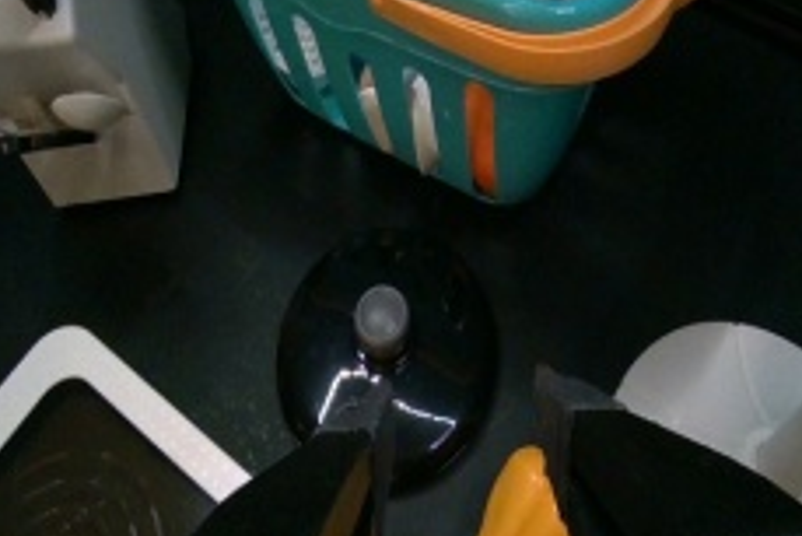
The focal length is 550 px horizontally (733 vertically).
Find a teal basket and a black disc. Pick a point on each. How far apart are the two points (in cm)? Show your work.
Teal basket: pixel (348, 26), depth ≈ 24.2 cm
Black disc: pixel (401, 306), depth ≈ 27.1 cm
Gap across the image ≈ 9.4 cm
Depth gap = 27.1 - 24.2 = 2.9 cm
Total distance = sqrt(gap across the image^2 + depth gap^2) = sqrt(9.4^2 + 2.9^2) = 9.8 cm
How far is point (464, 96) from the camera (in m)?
0.253
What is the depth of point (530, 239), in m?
0.318
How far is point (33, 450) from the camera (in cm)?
25.6
